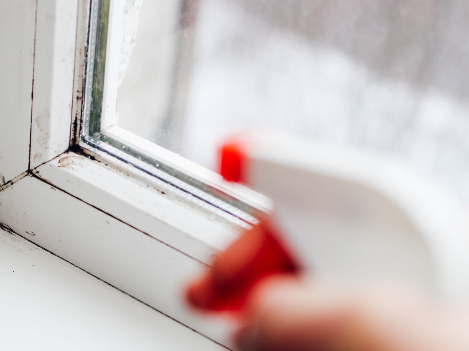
The physical length of the red spray nozzle comes to roughly 0.7 inches.
